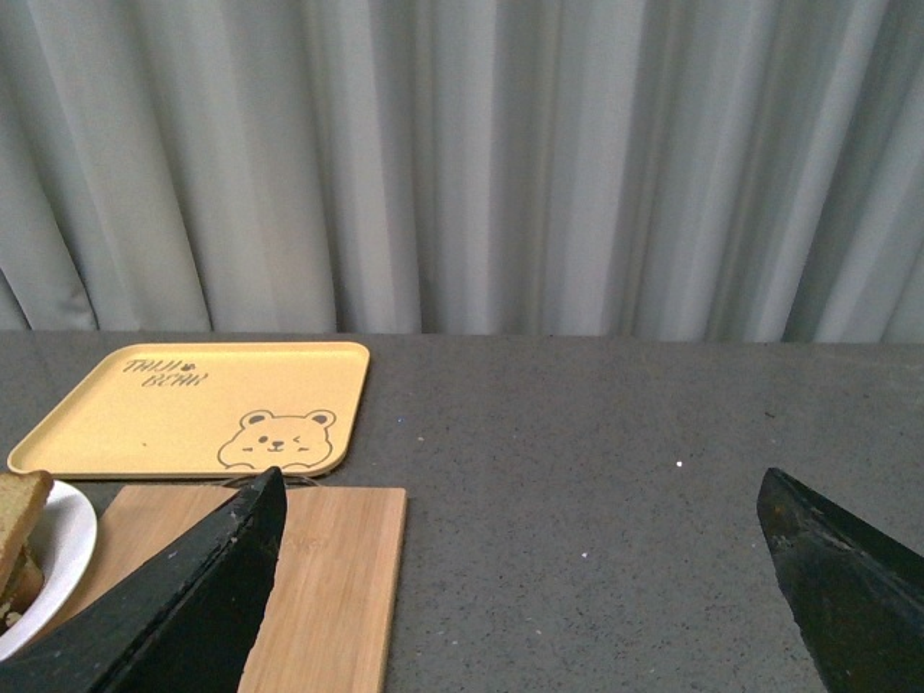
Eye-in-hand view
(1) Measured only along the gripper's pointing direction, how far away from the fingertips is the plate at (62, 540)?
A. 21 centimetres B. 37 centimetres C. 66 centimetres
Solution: A
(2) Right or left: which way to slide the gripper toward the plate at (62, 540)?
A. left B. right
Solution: A
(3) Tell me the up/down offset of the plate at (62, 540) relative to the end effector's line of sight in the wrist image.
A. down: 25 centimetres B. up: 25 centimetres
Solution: A
